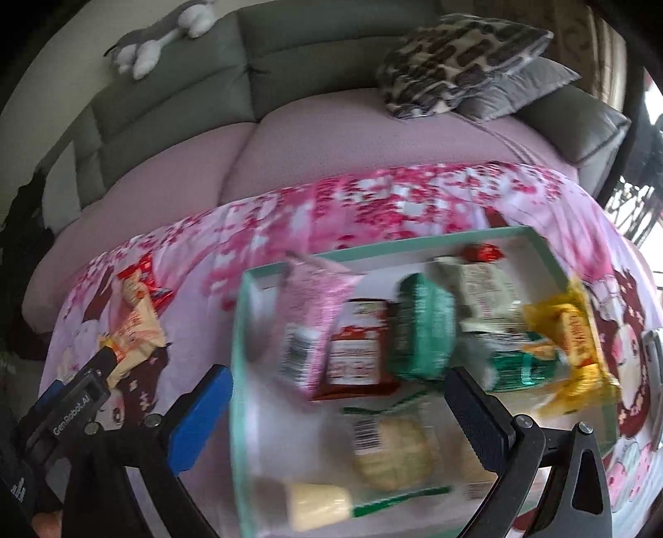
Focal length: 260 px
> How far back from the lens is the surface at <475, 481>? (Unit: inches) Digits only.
3.8
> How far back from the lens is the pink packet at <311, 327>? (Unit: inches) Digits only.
6.1
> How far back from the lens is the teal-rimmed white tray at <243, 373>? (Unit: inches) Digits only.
6.8
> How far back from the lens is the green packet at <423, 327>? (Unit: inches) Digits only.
5.8
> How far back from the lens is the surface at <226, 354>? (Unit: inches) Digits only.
8.0
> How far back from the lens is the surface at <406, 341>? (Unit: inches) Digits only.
5.8
